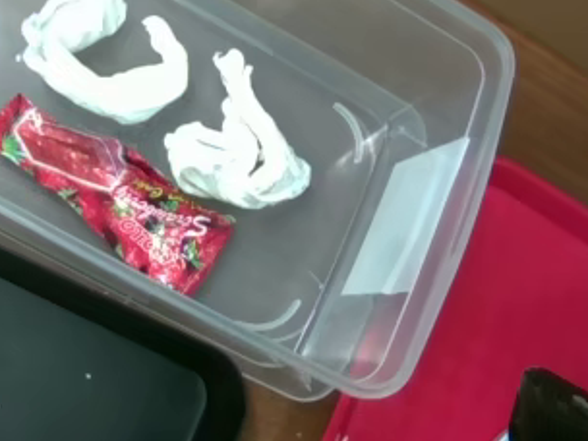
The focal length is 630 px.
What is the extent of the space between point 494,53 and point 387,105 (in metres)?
0.089

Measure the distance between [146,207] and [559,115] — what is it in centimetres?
29.5

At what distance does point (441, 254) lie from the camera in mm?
273

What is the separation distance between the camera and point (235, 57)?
0.349 m

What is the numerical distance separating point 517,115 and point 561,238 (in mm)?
85

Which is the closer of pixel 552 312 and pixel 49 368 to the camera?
pixel 49 368

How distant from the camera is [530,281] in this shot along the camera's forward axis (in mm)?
405

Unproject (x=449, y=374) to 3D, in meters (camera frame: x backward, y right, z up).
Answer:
(-0.373, 0.086, -0.086)

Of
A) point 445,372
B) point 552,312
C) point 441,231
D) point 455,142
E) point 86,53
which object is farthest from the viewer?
point 552,312

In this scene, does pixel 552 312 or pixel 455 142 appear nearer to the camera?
pixel 455 142

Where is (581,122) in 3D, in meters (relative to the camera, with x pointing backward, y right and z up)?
(-0.453, 0.194, 0.068)

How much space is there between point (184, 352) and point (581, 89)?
33.2cm

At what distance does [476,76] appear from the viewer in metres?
0.317

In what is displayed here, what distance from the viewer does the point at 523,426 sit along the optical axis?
0.328 feet

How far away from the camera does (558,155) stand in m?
0.439

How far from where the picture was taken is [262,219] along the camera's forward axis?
1.150 feet

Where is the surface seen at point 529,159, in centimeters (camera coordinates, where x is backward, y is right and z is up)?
(-43.0, 15.1, 4.1)

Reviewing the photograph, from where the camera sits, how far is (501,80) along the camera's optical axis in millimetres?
301

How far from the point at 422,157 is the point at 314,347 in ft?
0.374

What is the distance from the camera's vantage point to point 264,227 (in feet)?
1.149

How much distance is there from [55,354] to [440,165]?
20.8 centimetres

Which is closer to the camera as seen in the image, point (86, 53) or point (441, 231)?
point (441, 231)

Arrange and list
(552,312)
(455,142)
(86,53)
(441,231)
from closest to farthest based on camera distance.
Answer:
(441,231) < (455,142) < (86,53) < (552,312)
